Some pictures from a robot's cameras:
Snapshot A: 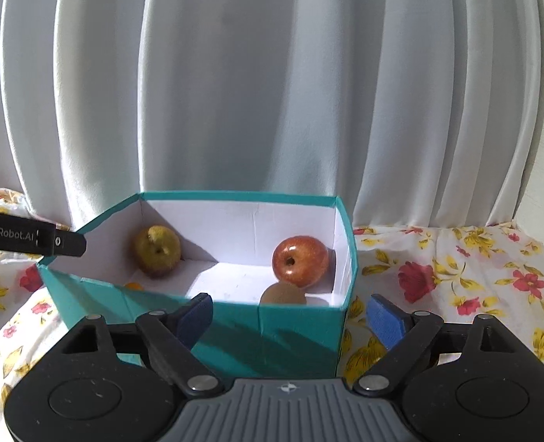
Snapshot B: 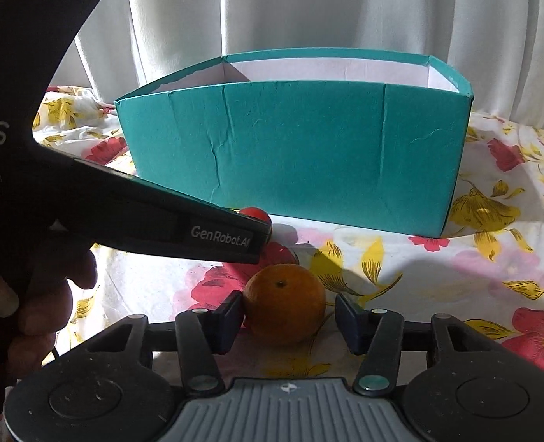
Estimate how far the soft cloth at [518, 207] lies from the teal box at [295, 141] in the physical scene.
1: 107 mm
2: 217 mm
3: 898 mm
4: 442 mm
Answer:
2
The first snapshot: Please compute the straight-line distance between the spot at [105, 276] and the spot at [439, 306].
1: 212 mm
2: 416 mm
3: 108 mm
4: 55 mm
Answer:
2
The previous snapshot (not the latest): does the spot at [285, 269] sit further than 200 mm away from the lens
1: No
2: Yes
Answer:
2
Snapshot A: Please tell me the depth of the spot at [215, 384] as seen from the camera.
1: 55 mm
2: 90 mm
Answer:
1
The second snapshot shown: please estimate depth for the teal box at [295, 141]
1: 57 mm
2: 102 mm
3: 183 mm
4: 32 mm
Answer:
3
